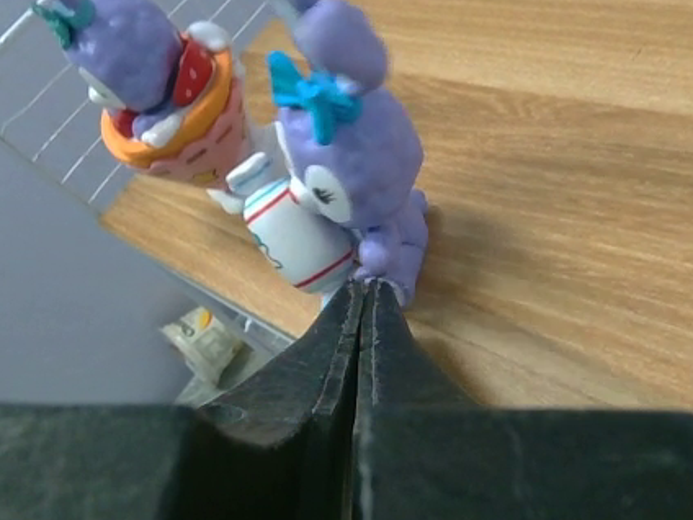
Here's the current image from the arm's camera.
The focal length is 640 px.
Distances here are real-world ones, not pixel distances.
Straight-line distance, the point at (649, 322) to the point at (144, 72): 13.8 cm.
In this image, the depth of the point at (515, 303) is roughly 14.9 cm.
The distance from the camera to the point at (144, 72) comes out to 17.0 cm.
The range from the camera to the point at (540, 0) is 20.3 cm.
Of the point at (649, 322) and the point at (257, 268), the more distant from the viewpoint is the point at (257, 268).
The real-world distance between the point at (515, 303) and the point at (23, 278) is approximately 61.0 cm.
